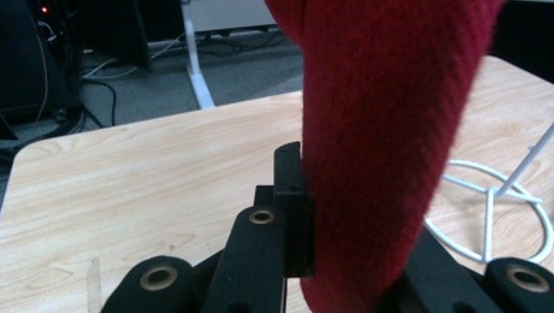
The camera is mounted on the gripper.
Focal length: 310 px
d_depth(the spot at (57, 46), the spot at (152, 164)) - 99.3cm.
depth of the fabric at (384, 131) - 5.0cm.
the spot at (77, 122) camera distance - 134.7cm.
lens-to-spot at (51, 244) distance - 26.5cm.
camera range to the spot at (262, 108) - 43.2cm.
